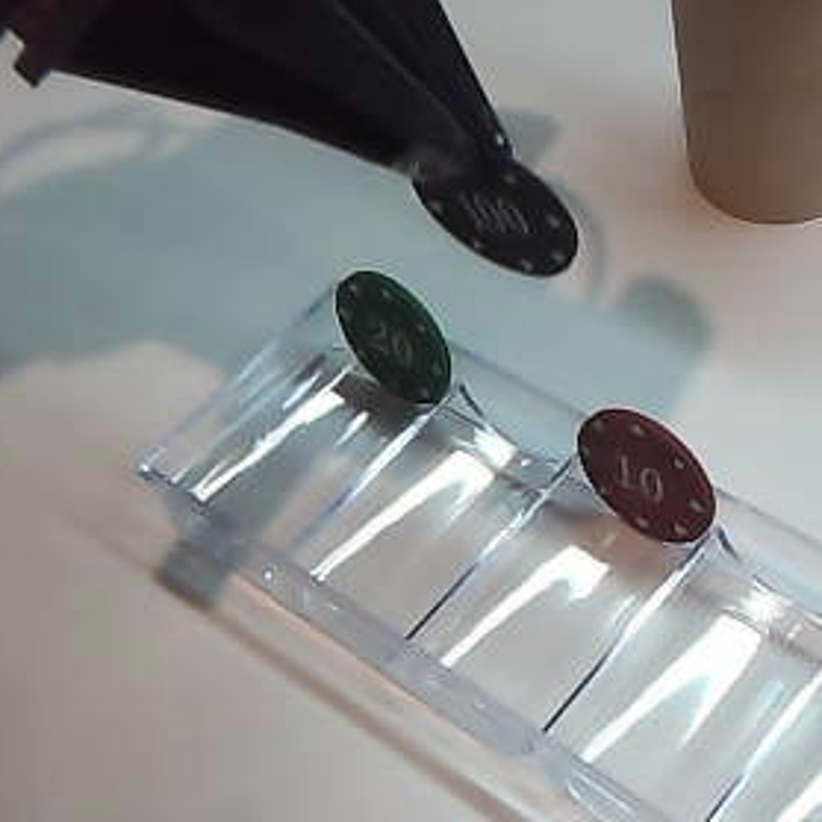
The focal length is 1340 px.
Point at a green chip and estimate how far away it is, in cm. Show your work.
Position in the image: (390, 328)
Opposite edges: (352, 274), (435, 399)
Size in pixels = sqrt((435 - 352)**2 + (399 - 274)**2) = 150 px
Actual size ~ 3.8 cm
Distance = focal length * actual size / size in pixels = 1340 * 3.8 / 150 = 33.9 cm
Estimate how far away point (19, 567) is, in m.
0.350
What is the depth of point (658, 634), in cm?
31.7
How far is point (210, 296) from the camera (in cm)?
39.4
